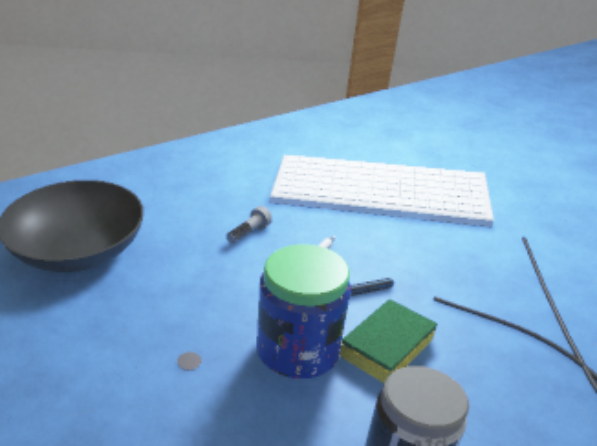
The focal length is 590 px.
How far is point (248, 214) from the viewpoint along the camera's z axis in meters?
0.85

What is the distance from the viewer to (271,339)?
57.5cm

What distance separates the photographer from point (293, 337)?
560 millimetres

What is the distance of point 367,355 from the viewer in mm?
602

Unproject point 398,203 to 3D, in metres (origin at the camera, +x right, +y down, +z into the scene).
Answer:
(0.135, -0.024, 0.871)

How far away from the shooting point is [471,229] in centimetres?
85.4

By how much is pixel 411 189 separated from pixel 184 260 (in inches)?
13.87

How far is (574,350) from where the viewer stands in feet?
2.19

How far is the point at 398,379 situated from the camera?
46.7 centimetres

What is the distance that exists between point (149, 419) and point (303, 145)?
615 mm

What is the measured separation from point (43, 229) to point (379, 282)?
17.80 inches

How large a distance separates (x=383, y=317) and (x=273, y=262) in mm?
153

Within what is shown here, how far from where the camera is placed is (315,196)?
87.5 centimetres

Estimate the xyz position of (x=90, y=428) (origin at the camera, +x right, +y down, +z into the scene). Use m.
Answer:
(-0.196, 0.197, 0.519)

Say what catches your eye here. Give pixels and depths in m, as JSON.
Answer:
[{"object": "keyboard", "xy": [383, 191], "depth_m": 0.893}, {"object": "bowl", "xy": [70, 225], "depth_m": 0.789}]
